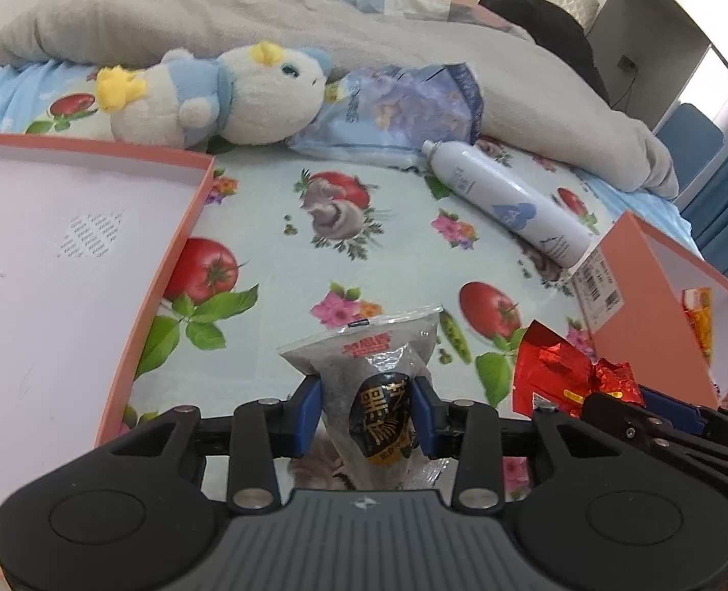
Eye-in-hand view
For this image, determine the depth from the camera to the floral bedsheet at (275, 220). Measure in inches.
About 12.9 inches

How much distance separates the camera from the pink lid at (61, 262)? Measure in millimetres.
About 226 millimetres

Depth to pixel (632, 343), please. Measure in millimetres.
About 300 millimetres

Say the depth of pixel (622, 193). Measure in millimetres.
About 705 millimetres

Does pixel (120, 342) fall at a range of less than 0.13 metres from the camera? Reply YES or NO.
NO

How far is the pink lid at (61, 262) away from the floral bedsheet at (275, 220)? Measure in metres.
About 0.191 metres

